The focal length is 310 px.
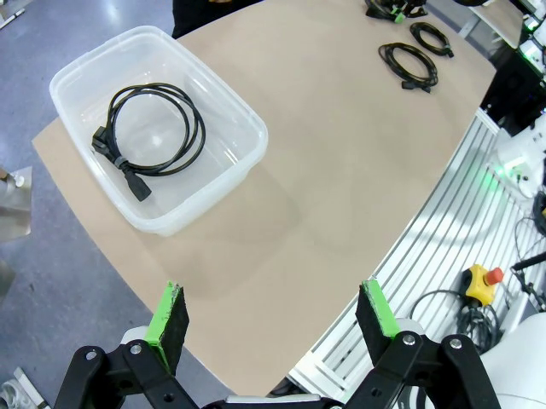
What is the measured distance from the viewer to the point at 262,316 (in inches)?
16.45

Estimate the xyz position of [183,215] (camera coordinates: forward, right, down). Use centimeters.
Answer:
(34.6, -10.0, 0.5)

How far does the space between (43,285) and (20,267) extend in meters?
0.17

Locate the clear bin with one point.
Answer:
(214,200)

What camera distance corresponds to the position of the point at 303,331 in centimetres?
41.9

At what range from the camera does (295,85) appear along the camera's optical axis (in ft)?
1.88

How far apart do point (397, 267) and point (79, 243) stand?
131.1 centimetres

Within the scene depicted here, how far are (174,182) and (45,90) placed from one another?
178.1cm

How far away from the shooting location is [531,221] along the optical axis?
2.516ft

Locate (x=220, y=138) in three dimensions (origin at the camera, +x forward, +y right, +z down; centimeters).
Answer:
(49.4, -8.3, -11.9)

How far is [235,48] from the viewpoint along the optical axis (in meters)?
0.59

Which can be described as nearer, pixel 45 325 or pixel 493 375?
pixel 493 375

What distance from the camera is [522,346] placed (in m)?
0.27

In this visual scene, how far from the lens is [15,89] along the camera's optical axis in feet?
4.76

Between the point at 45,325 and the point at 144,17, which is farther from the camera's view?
the point at 144,17

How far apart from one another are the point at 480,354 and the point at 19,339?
5.847 ft

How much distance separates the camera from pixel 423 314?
23.88 inches

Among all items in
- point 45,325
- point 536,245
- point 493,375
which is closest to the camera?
point 493,375
